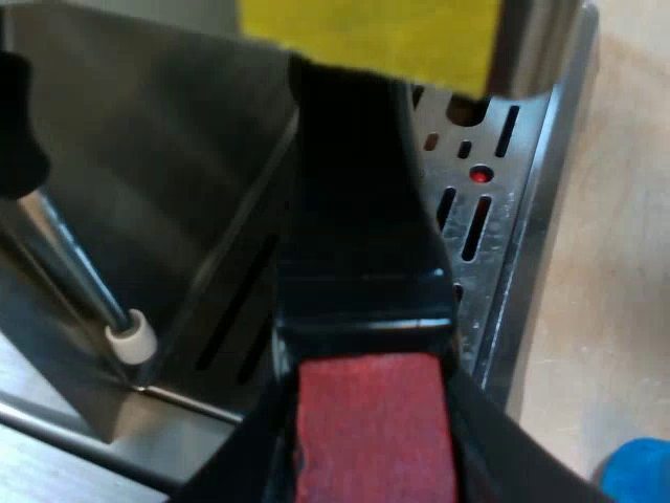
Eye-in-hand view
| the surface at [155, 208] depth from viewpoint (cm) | 21 |
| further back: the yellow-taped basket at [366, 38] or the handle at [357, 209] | handle |
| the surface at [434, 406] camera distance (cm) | 8 |
